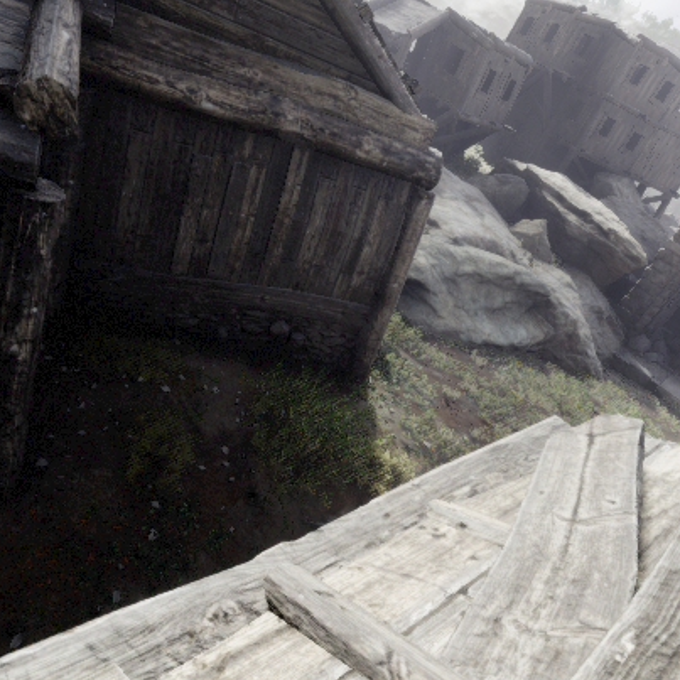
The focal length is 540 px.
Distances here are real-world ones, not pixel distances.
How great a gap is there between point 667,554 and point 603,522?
16.2 inches

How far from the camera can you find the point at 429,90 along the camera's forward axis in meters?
23.5

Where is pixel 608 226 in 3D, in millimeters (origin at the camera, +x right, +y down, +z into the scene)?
(9933, -4183, 19939)

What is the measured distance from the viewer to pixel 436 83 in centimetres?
2326

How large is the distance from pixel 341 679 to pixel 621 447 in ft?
6.24

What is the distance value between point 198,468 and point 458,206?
45.9 feet

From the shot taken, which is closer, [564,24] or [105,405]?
[105,405]

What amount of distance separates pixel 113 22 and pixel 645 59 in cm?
3036

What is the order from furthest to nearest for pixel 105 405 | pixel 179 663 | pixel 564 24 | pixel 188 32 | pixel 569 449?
pixel 564 24 → pixel 105 405 → pixel 188 32 → pixel 569 449 → pixel 179 663

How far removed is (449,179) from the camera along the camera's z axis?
1961cm

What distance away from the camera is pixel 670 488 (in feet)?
8.93

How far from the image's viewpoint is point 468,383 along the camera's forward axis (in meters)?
11.6

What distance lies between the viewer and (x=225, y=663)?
5.10 feet

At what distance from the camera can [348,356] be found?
30.1 ft

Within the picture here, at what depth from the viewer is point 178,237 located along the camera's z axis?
6.96m

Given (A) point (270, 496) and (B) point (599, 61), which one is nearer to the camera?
(A) point (270, 496)

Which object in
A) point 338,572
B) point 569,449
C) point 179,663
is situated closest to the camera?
point 179,663

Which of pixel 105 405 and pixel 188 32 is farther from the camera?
pixel 105 405

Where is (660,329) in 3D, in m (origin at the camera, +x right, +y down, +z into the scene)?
(12.85, -0.40, 21.54)

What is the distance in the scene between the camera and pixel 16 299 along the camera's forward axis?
4.57 m

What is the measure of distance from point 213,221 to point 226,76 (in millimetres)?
1748

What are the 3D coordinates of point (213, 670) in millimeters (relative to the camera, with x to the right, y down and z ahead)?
(-359, 939, 1528)

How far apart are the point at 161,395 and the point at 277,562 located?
5.53m
